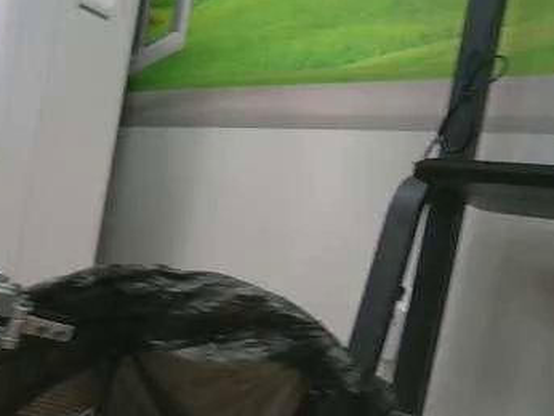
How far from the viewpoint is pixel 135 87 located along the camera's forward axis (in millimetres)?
1568

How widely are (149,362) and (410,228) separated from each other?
19.01 inches

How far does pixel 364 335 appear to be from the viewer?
76.0 cm

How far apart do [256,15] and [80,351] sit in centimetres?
110.8

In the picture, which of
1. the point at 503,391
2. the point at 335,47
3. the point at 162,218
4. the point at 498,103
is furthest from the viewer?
the point at 162,218

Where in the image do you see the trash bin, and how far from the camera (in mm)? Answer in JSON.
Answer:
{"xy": [188, 356], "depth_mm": 351}

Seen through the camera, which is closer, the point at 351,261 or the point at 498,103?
the point at 498,103

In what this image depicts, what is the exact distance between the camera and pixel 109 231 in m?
1.551

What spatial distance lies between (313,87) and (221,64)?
0.853 feet

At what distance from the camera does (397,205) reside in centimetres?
79.8

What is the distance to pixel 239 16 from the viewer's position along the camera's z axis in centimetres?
138.6

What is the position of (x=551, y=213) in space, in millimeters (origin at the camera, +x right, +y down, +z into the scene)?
(344, 10, 831)

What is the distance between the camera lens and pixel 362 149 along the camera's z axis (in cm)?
115.2

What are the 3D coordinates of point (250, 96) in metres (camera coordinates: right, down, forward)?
(-0.057, -0.227, 1.331)

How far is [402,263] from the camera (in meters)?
0.769

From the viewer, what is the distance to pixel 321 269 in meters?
1.162

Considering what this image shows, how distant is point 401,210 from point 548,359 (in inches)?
13.33

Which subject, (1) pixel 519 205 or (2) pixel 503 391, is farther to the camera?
(2) pixel 503 391
